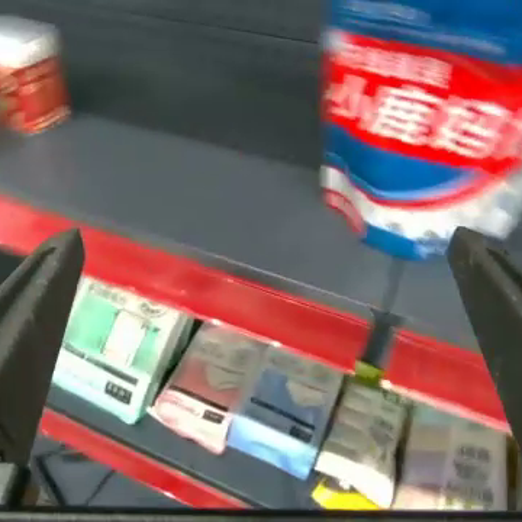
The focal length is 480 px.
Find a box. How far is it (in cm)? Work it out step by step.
Position in the image: (283, 413)
Edges: (248, 393), (326, 428)
Apparent size = √((326 - 248)² + (428 - 393)²) = 85 px
Real size ≈ 11.6 cm
Depth = focal length × real size / apparent size = 480 × 11.6 / 85 = 65.5 cm
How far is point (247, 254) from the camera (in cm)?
32.7
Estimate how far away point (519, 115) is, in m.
0.256
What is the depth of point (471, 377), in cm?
27.3
